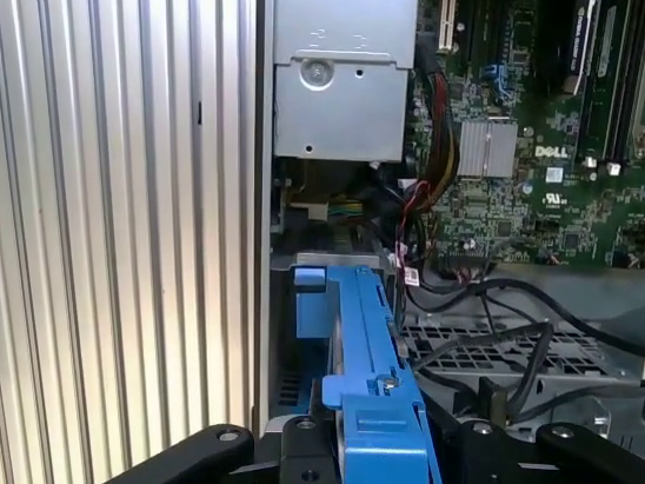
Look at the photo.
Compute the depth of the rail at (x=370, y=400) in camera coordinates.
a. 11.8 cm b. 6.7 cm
a
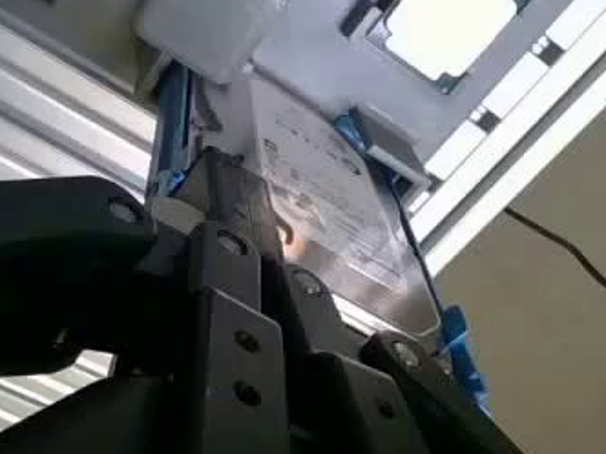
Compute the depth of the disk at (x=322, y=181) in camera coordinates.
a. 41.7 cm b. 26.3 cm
b
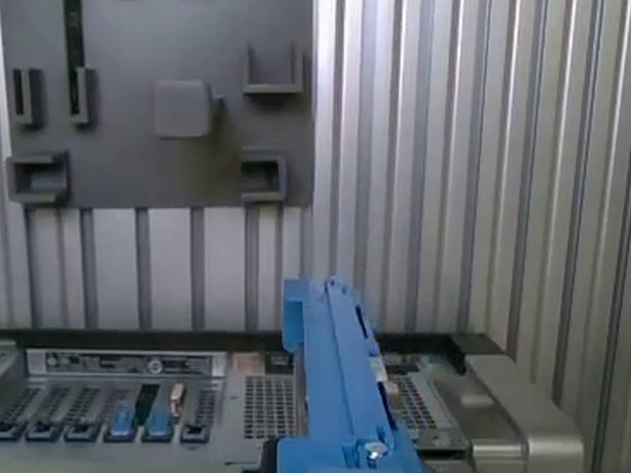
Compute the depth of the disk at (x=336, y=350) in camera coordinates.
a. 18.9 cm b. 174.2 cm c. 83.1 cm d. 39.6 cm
a
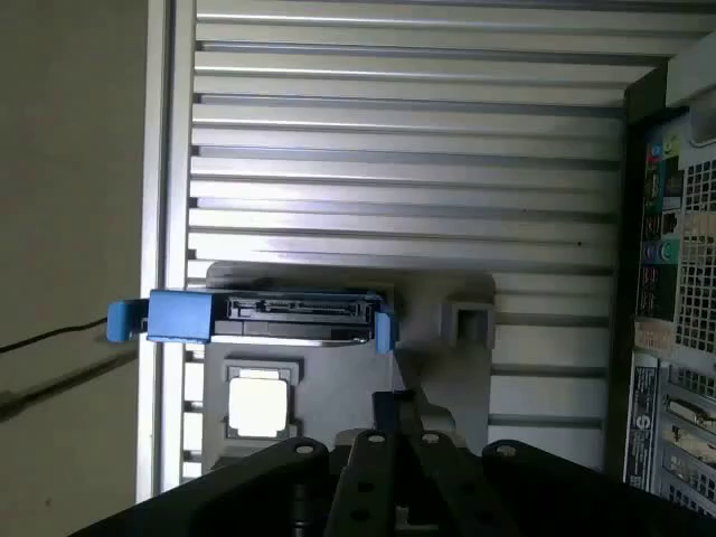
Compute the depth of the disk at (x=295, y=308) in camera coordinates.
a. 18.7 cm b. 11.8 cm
a
